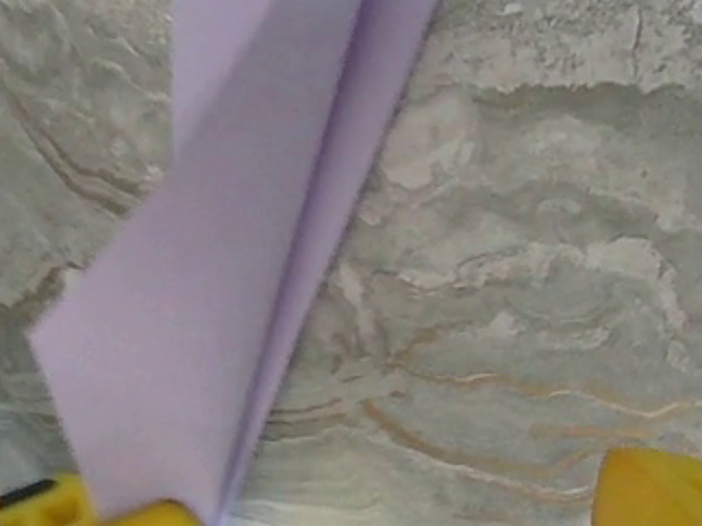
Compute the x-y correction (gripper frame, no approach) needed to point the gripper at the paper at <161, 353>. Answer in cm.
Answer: left by 3.0cm, down by 5.2cm
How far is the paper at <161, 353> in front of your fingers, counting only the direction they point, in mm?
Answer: roughly 95mm
